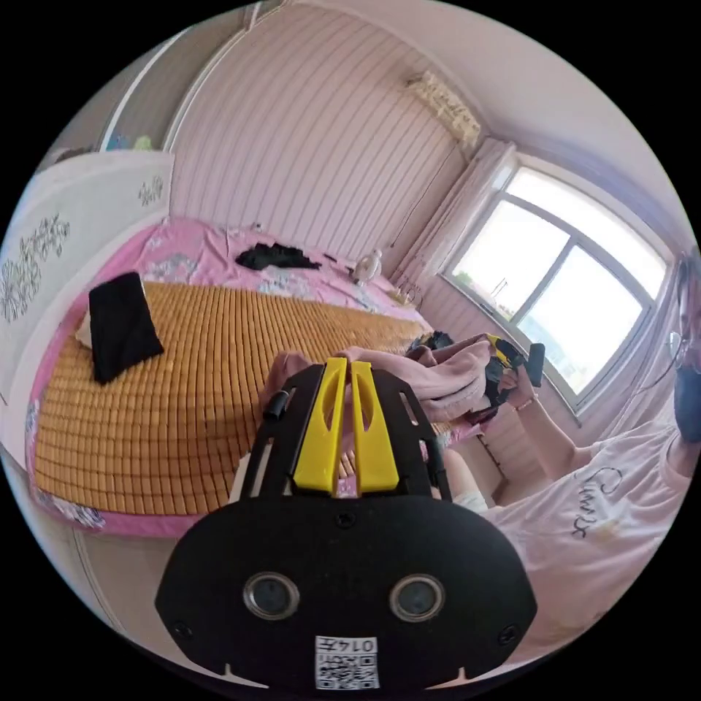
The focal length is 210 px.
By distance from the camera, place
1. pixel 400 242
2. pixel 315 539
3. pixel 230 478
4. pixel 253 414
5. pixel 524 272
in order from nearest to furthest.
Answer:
1. pixel 315 539
2. pixel 230 478
3. pixel 253 414
4. pixel 524 272
5. pixel 400 242

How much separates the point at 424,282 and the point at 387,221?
1.062 metres

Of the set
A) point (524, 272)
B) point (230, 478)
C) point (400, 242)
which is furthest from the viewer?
point (400, 242)

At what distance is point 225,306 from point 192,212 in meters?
1.773

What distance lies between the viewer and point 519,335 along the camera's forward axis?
208.8cm

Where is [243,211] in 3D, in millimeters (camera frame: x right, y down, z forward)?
(-1203, -1619, 1742)

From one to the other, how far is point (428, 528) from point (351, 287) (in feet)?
6.606

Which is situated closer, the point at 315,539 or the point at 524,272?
the point at 315,539

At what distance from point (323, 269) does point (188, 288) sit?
1313 millimetres

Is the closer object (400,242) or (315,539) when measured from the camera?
(315,539)

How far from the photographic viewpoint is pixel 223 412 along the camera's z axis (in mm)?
568

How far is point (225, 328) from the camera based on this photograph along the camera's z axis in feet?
2.686

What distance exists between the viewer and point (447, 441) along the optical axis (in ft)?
3.247

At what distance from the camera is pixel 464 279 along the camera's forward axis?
2710 mm

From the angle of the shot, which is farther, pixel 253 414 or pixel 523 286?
pixel 523 286

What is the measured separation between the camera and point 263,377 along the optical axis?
0.745m

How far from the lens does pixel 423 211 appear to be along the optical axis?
8.263 ft

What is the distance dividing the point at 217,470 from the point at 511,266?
3505mm

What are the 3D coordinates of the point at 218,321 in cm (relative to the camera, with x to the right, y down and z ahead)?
(-61.6, -16.7, 82.4)

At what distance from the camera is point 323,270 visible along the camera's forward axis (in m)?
1.903

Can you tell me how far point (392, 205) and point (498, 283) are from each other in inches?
71.67

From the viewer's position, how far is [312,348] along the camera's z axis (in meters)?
1.017

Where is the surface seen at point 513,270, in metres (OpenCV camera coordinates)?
(2.232, -1.207, 2.171)
